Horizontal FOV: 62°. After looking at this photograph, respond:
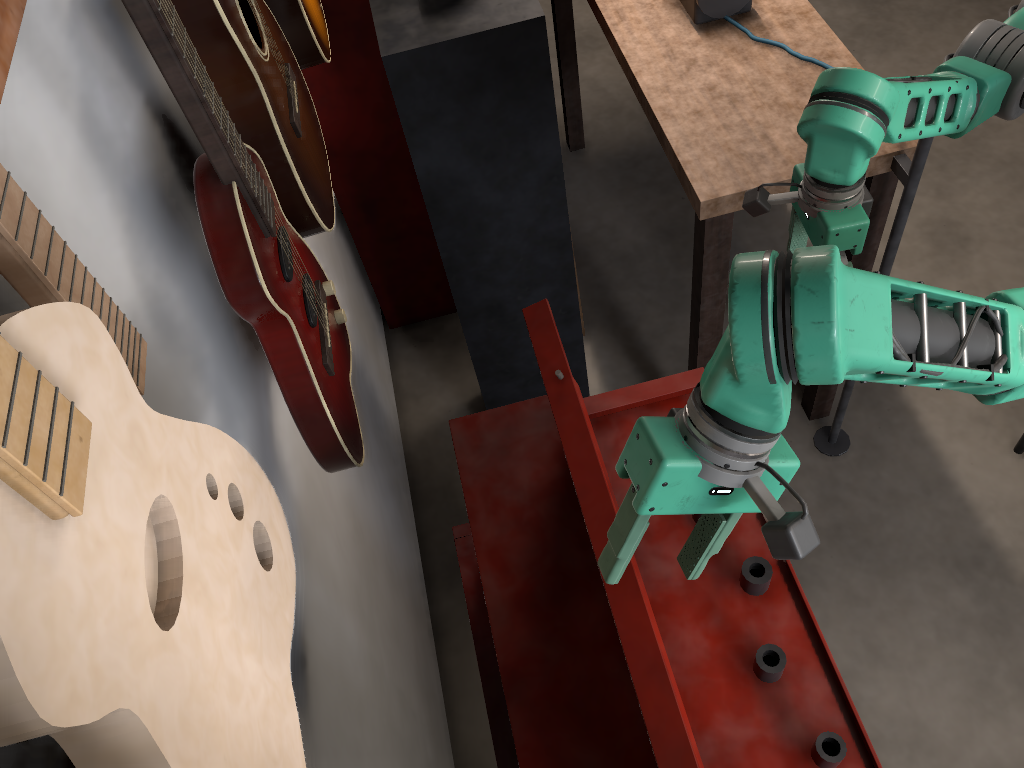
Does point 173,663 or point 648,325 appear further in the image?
point 648,325

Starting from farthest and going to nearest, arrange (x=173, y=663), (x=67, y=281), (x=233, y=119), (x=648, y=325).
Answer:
(x=648, y=325) > (x=233, y=119) > (x=67, y=281) > (x=173, y=663)

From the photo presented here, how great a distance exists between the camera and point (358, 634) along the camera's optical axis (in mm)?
1435

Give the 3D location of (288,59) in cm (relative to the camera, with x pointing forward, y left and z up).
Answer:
(123.4, 32.5, 47.2)

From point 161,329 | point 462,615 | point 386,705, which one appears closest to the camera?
point 161,329

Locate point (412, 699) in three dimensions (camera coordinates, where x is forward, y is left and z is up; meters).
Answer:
(1.746, 0.205, -0.649)

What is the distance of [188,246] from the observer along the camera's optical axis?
1.078 meters

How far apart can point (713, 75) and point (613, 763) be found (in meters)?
1.534

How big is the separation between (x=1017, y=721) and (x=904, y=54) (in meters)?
2.518

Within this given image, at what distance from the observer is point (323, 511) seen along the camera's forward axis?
141.5 centimetres

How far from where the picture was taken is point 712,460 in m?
0.553

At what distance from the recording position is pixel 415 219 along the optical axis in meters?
2.518

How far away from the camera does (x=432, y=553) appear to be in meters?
2.368

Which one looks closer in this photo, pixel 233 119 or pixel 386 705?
pixel 233 119

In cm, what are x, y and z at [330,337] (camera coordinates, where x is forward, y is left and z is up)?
(105.9, 22.7, 5.8)

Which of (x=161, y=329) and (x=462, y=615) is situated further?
(x=462, y=615)

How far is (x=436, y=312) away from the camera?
285.4 centimetres

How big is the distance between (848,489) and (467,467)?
1.672 meters

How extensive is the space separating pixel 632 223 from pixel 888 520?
132.8 centimetres

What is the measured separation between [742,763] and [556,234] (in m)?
1.354

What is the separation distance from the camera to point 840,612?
2117 mm

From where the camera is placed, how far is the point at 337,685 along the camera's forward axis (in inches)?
48.55

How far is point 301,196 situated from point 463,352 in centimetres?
169.3
